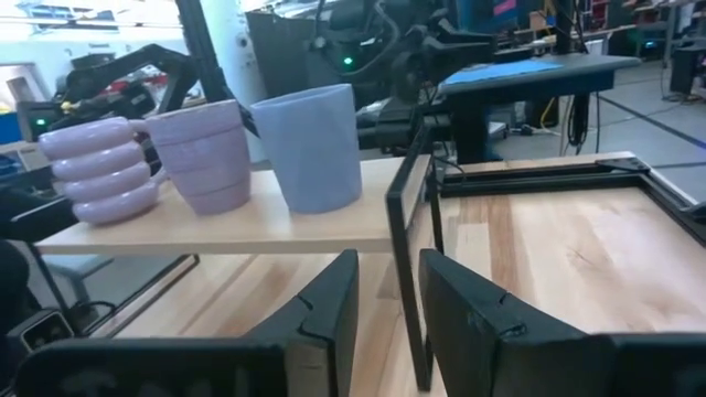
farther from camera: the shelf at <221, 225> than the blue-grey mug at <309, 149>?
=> Yes
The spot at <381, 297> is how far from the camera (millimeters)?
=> 426
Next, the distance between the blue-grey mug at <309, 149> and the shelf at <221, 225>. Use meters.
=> 0.121
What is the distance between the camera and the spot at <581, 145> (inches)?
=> 47.6
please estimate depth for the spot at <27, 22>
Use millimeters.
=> 3437
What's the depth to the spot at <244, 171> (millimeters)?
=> 365
